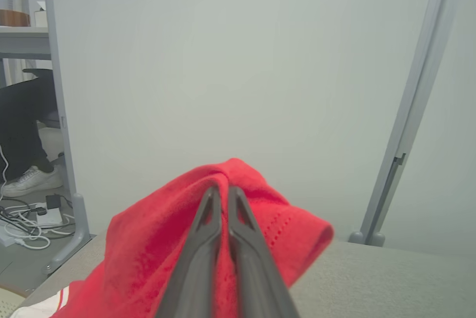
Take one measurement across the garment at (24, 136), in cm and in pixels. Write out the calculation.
Real size ~ 46.5 cm
Edge pixels: (17, 83), (28, 167)
Apparent size = sqrt((28 - 17)**2 + (167 - 83)**2) = 85 px
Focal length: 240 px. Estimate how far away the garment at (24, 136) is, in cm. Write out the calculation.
Distance = focal length * real size / apparent size = 240 * 46.5 / 85 = 131.3 cm
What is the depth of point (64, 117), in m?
0.74
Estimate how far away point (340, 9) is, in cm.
56.4
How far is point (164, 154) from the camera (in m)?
0.75
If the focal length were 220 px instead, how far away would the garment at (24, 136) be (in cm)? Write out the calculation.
Distance = focal length * real size / apparent size = 220 * 46.5 / 85 = 120.4 cm
